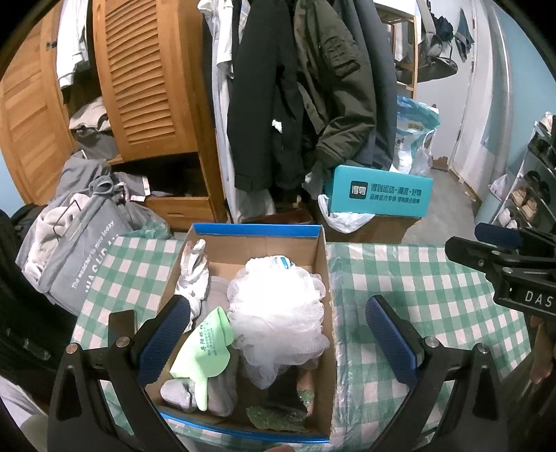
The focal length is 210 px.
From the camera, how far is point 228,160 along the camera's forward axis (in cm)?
65.5

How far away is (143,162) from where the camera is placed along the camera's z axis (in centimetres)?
85.0

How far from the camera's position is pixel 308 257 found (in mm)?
389

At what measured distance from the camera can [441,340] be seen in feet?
0.936

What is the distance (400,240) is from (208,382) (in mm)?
783

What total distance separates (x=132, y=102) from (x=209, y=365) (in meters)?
0.809

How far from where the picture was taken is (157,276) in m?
0.409

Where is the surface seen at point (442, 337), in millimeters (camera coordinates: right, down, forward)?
(329, 204, 289)

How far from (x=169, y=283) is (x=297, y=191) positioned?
769 millimetres

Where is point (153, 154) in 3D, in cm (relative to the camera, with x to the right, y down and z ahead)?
(-46.6, -30.1, 67.0)

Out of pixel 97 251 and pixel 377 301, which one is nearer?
pixel 377 301

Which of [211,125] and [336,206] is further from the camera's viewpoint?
[211,125]

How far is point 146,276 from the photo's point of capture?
40.8cm

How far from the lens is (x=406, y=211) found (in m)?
0.577

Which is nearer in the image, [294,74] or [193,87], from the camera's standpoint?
[294,74]

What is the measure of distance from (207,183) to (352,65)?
0.638 metres

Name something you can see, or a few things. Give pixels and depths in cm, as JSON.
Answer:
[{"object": "patterned sock", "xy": [195, 271], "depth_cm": 28.6}, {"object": "green cloth", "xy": [205, 351], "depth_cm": 22.9}, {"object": "white loofah", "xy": [278, 313], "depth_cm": 22.5}, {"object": "box", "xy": [327, 278], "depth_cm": 27.1}]

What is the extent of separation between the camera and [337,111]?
0.526m
